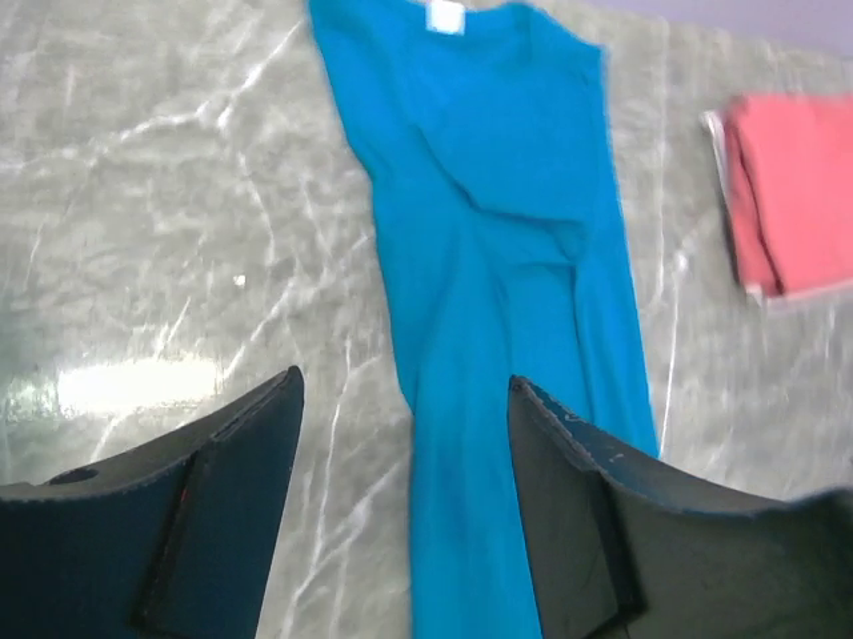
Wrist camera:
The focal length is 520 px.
(1) Would the tool's pointing direction hit within 0.029 meters of the small white neck tag? (Y/N)
Solution: N
(2) I need the distance between the fingertips and the teal cloth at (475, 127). (Unit: metres)
Solution: 0.347
(3) how far do I still have to push forward to be even with the small white neck tag
(Unit: metres)
Solution: 0.411
